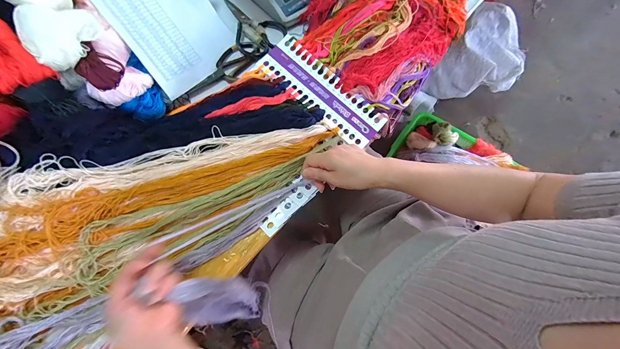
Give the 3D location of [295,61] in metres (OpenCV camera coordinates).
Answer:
(-0.026, -0.207, 0.485)

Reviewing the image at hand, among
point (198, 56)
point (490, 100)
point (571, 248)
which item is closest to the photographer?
point (571, 248)

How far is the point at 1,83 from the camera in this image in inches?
13.78

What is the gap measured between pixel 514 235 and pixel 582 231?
1.87 inches

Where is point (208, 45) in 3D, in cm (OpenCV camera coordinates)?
(-21.5, -27.2, 56.3)

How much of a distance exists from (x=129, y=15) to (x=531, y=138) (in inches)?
56.76

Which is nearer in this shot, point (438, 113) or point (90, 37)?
point (90, 37)

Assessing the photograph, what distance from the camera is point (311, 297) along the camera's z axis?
486mm

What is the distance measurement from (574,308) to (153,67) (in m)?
0.62

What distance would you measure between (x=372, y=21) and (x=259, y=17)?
0.905ft

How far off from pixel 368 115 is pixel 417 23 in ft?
0.78

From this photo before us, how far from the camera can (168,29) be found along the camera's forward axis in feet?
1.68

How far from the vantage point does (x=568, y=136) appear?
3.731ft

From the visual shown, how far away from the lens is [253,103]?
45.8 cm

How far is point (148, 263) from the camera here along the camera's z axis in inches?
13.74

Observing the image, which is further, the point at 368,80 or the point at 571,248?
the point at 368,80

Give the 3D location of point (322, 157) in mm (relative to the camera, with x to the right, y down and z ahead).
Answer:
(19, -26, 414)

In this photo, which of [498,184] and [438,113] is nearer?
[498,184]

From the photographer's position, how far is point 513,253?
9.53 inches

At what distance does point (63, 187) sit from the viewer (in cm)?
40.7

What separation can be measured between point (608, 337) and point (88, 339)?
0.59m

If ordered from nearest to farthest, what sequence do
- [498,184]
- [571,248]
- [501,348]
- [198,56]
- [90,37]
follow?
[501,348], [571,248], [498,184], [90,37], [198,56]

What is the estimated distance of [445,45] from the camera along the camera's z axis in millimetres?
541
